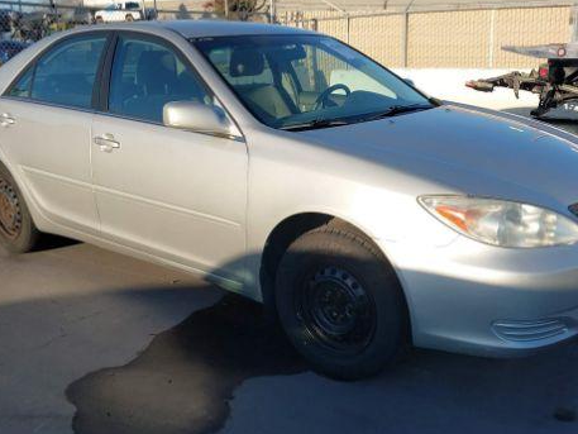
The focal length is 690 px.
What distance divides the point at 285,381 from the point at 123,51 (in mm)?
2248

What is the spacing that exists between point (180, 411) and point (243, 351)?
622 mm

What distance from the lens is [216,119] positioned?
11.6 feet

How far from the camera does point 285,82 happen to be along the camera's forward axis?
402 cm

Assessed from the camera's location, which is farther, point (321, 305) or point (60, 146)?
point (60, 146)

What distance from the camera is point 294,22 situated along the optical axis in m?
18.0

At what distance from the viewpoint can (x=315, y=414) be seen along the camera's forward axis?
10.1ft

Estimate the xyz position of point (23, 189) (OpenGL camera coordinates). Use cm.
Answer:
(-182, 19, -483)

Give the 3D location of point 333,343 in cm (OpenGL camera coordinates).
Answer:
(21, -61, -334)

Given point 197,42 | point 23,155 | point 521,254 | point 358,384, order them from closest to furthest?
point 521,254
point 358,384
point 197,42
point 23,155

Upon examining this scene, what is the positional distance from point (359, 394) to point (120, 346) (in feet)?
4.45

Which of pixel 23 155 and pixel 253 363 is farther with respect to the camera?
pixel 23 155

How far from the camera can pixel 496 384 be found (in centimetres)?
331

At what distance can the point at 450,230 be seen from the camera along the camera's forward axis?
2.83 metres

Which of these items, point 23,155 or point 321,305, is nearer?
point 321,305

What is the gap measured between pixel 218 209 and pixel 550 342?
173 cm

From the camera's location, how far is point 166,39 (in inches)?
158

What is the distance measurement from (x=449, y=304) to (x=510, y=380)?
0.76 meters

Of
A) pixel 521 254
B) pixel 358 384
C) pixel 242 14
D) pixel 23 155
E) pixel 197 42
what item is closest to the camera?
pixel 521 254

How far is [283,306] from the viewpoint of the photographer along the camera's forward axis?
3447 millimetres

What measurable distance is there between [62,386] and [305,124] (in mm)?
1761

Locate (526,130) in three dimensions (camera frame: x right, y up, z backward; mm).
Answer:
(1335, 483, -3847)

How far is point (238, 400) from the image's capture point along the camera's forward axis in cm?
321
